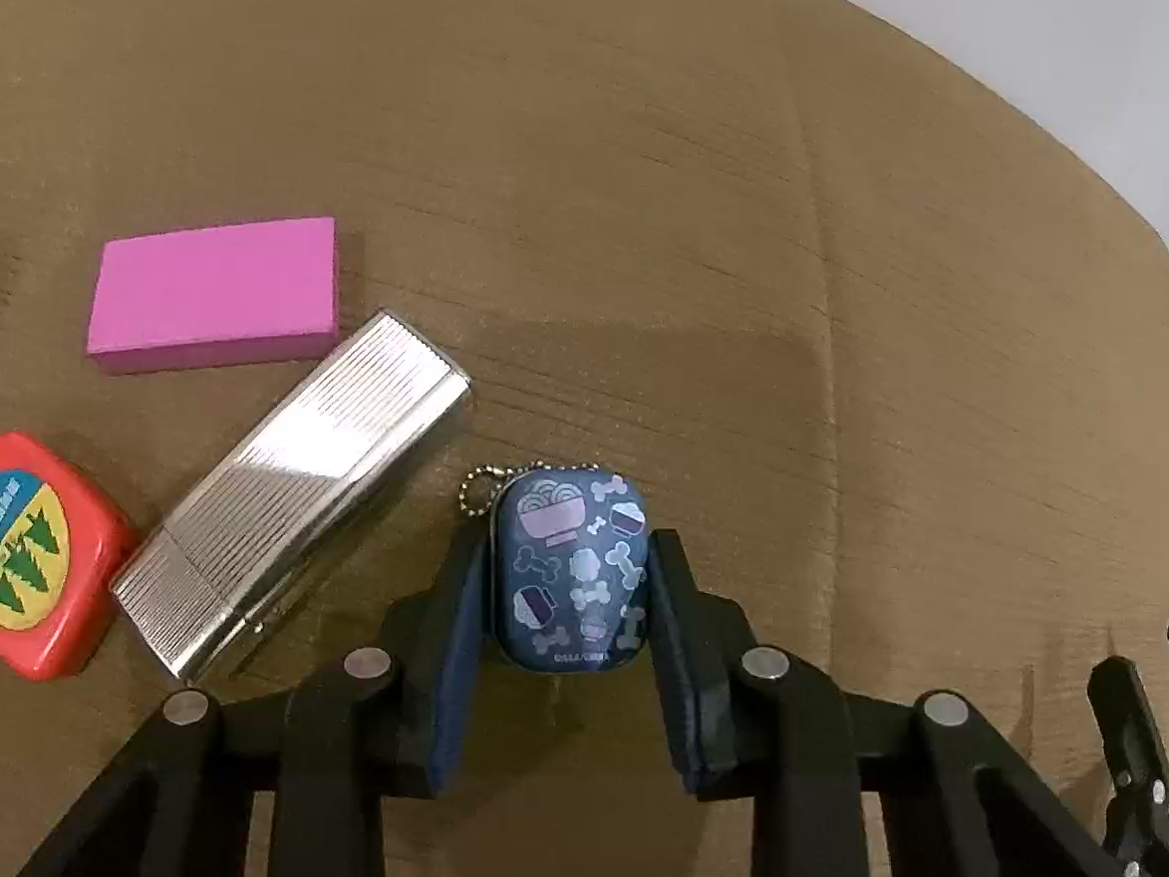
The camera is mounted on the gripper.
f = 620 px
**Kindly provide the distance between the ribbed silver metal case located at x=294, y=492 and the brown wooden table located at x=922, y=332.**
They're about 20 cm apart.

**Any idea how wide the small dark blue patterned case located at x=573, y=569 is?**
Something like 3 cm.

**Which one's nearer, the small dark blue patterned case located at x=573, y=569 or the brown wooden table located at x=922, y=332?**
Closer: the small dark blue patterned case

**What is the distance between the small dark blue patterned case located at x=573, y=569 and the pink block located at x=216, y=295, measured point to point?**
roughly 9 cm

